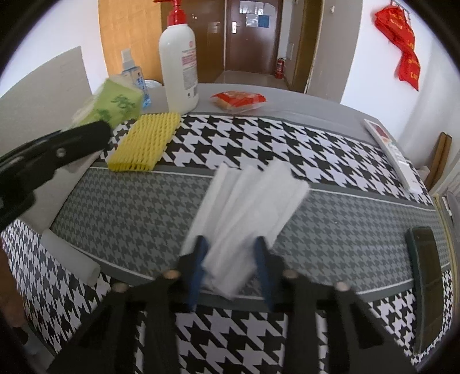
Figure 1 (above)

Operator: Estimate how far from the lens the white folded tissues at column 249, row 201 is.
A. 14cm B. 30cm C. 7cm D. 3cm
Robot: A
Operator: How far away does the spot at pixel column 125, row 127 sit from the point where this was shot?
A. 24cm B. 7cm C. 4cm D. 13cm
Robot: A
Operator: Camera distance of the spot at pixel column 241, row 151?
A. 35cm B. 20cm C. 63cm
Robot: B
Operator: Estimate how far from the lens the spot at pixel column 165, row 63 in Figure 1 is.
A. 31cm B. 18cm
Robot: B
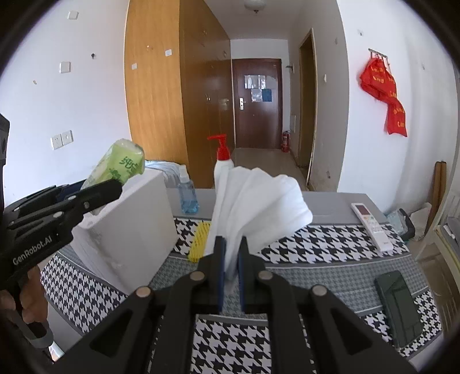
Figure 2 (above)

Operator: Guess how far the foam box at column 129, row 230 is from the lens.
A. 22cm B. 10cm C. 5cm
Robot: A
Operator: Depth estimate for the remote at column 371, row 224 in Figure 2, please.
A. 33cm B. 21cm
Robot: A
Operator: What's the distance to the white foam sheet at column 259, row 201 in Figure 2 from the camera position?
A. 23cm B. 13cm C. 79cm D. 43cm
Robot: B
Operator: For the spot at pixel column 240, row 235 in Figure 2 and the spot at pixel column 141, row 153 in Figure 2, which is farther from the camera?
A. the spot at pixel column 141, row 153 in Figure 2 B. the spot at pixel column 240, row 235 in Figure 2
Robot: A
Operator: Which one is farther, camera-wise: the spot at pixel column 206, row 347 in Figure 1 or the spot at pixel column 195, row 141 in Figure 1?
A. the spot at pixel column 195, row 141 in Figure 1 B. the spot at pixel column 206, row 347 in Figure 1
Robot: A
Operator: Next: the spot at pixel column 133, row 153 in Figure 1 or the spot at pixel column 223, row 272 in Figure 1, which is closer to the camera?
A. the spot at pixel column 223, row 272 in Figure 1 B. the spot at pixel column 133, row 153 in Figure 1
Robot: A
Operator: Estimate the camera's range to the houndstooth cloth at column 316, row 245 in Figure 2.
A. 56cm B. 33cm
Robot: B
